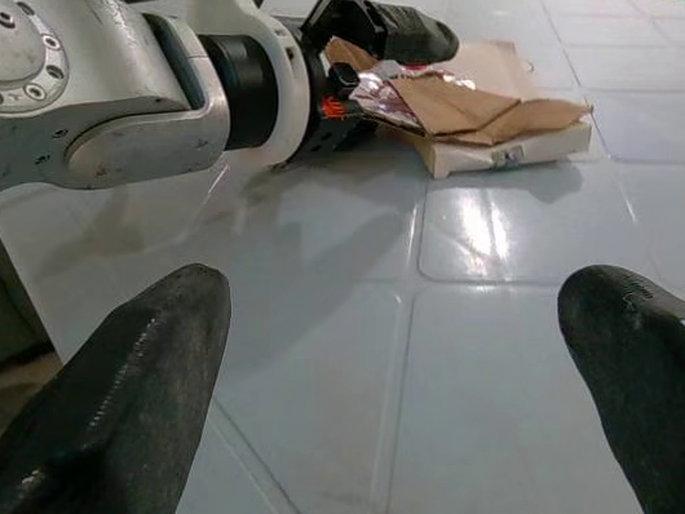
If I'm looking through this camera, how far away is pixel (x=260, y=142)? Measure in cm.
Somewhere near 24.1 centimetres.

Say how far pixel (x=260, y=142) is from pixel (x=605, y=280). Measure in cm.
It comes to 18.2 centimetres.

In three-dimensional space, how far apart are pixel (x=31, y=89) and pixel (x=654, y=289)? Measure in cm.
~16.7 centimetres

quick check: pixel (x=82, y=110) or pixel (x=654, y=289) closer to cam?
Pixel (x=654, y=289) is nearer the lens.

Give an estimate of the distance between pixel (x=45, y=323) and pixel (x=45, y=27). Measure in cm.
My estimate is 10.2 centimetres.

Between pixel (x=31, y=89) and pixel (x=605, y=280), which is nearer the lens?
Pixel (x=605, y=280) sits closer.

How far off is pixel (x=45, y=27) from whoever took this picture? Measure in cm.
Roughly 16.4 centimetres from the viewpoint.

Please report the distance between the lens and pixel (x=45, y=323). Measure in cm.
It's 19.4 centimetres away.

